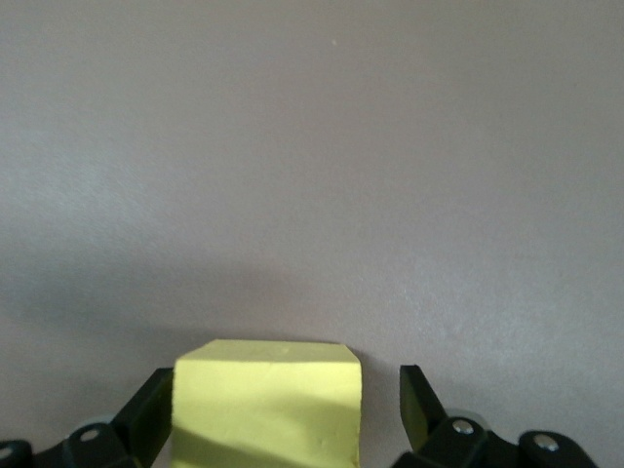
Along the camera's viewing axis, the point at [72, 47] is 20.9 centimeters out.
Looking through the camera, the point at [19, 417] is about 17.6 centimeters away.
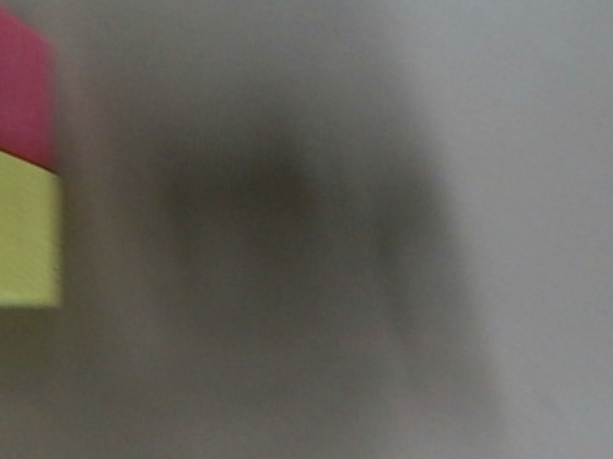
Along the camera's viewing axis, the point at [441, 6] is 30.6 centimeters out.
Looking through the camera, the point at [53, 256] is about 32.3 centimeters away.
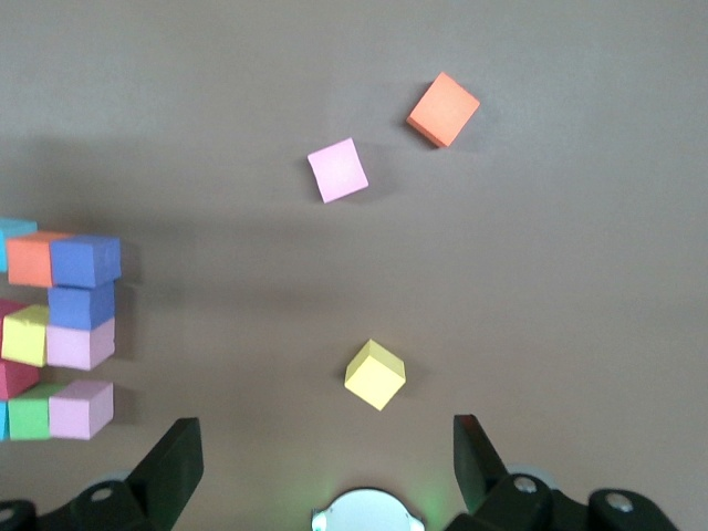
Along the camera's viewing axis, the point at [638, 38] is 52.6 centimeters out.
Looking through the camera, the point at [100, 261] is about 57.2 centimeters away.
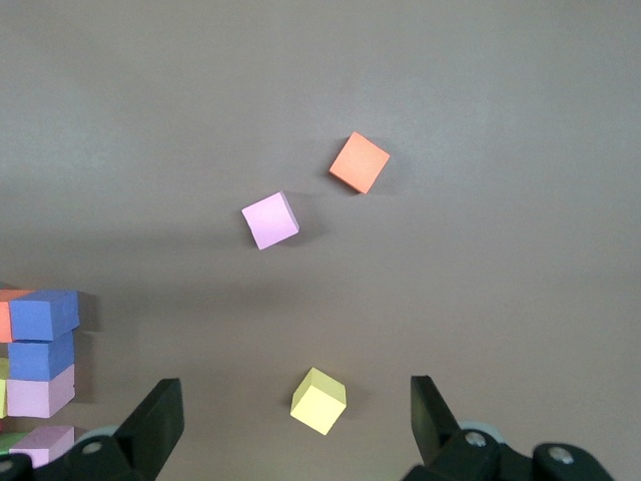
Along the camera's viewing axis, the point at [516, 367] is 62.8 centimeters out.
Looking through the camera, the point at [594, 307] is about 61.0 centimeters away.
